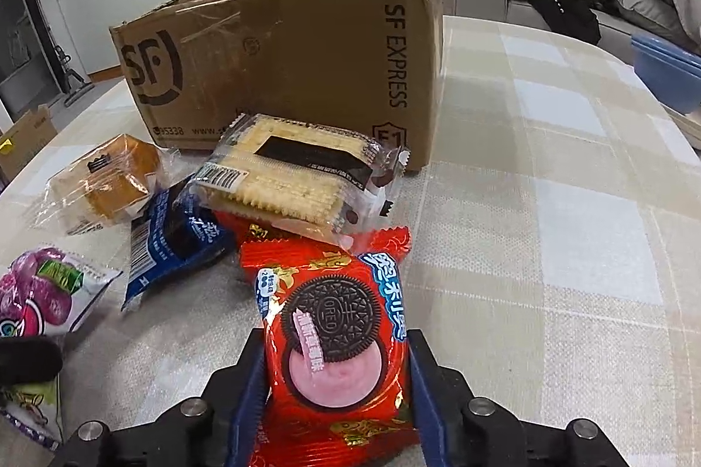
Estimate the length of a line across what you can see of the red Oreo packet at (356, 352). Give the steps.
Real span ≈ 4.0 cm
Edges: (266, 355), (407, 351)
Span in the image = √((407 − 266)² + (355 − 351)²) = 141 px
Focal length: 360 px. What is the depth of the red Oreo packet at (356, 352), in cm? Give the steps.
Distance = focal length × real span ÷ span in the image = 360 × 4.0 ÷ 141 = 10.2 cm
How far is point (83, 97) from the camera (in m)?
1.902
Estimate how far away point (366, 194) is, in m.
0.135
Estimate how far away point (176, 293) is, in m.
0.162
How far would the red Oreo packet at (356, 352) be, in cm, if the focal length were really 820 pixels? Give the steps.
Distance = focal length × real span ÷ span in the image = 820 × 4.0 ÷ 141 = 23.3 cm
